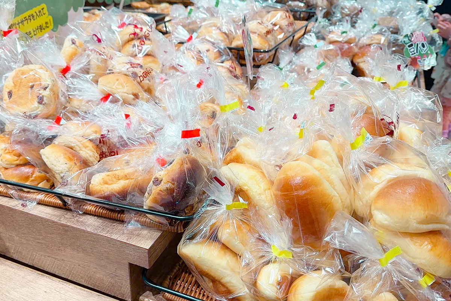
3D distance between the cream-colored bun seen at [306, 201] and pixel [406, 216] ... 11.6 cm
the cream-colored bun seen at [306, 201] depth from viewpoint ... 55.2 cm
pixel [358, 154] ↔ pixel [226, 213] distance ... 19.0 cm
